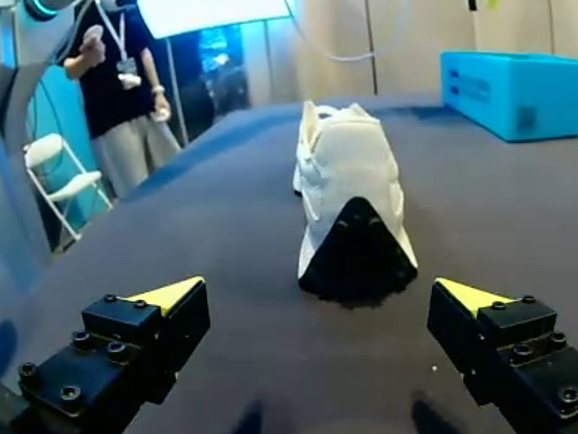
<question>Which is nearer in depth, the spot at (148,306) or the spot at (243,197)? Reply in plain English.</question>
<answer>Looks like the spot at (148,306).</answer>
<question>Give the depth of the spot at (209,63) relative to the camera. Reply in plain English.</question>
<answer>The spot at (209,63) sits about 209.9 cm away.</answer>
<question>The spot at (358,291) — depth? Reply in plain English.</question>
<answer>About 22.2 cm from the camera.</answer>
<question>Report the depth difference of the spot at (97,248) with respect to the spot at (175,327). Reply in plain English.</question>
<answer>24.1 cm more distance.</answer>
